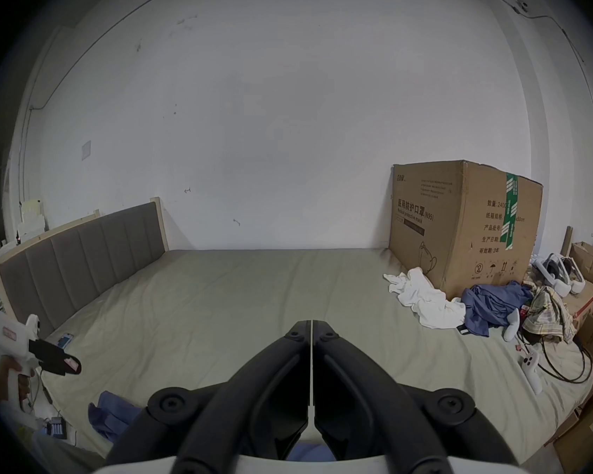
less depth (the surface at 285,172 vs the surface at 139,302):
The surface at 139,302
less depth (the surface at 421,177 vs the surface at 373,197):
The surface at 421,177
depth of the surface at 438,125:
34.9 inches
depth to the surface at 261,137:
40.8 inches
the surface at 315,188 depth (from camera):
43.1 inches
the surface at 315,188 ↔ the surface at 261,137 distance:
16.7 inches
